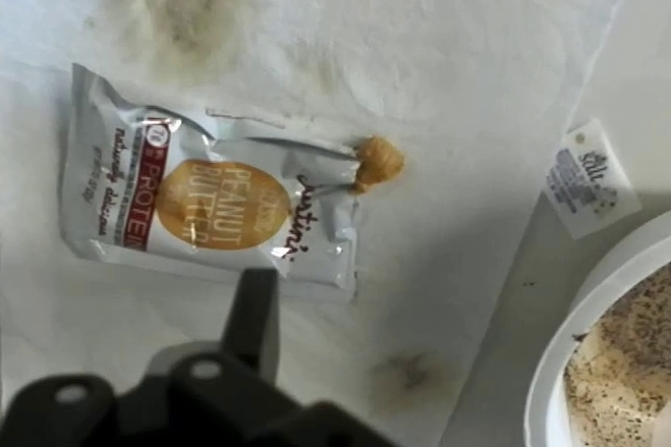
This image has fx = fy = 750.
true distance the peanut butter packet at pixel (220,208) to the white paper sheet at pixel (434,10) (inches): 3.7
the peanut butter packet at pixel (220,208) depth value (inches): 10.0
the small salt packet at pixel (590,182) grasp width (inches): 1.0
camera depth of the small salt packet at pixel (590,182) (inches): 10.0
